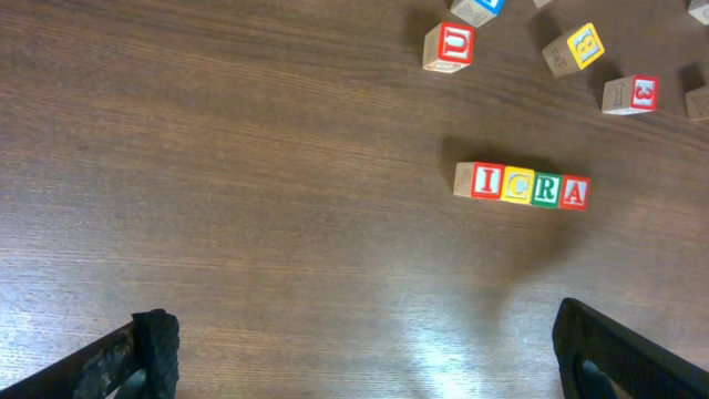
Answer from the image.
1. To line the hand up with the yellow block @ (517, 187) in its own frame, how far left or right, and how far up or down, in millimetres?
right: 143 millimetres, down: 56 millimetres
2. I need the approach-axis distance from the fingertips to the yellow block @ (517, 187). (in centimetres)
around 21.6 centimetres
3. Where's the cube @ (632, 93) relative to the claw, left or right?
right
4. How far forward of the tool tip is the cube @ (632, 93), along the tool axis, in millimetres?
around 270 millimetres
